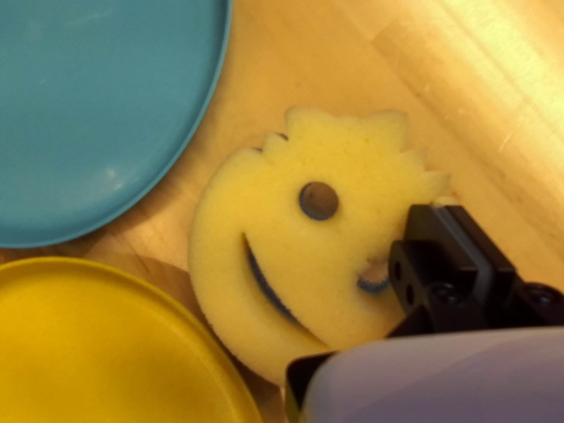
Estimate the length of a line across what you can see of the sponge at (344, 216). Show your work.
Real span ~ 9.6 cm
Edge pixels: (209, 323), (423, 155)
Span in the image = sqrt((423 - 209)**2 + (323 - 155)**2) = 272 px
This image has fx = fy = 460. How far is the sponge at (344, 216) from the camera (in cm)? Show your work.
Depth = focal length * real span / span in the image = 460 * 9.6 / 272 = 16.2 cm
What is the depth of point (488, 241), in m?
0.128
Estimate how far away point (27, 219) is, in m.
0.279
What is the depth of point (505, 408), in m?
0.067
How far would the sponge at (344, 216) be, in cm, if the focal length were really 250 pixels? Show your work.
Depth = focal length * real span / span in the image = 250 * 9.6 / 272 = 8.8 cm
